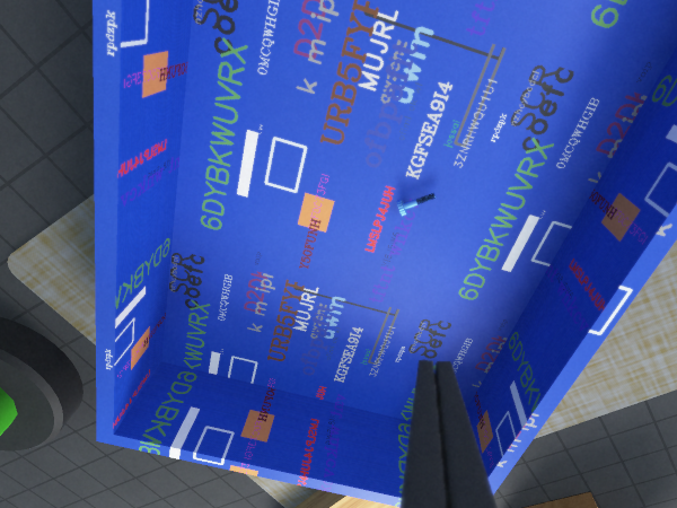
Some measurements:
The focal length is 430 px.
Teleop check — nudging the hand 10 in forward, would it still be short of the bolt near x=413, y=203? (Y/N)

N

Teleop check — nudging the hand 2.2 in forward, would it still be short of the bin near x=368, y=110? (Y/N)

Y

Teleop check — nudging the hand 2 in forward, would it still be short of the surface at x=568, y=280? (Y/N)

Y

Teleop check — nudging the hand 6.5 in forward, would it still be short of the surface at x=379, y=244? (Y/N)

N

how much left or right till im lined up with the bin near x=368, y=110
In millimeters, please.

left by 22 mm

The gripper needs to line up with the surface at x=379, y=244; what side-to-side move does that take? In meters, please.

left by 0.017 m

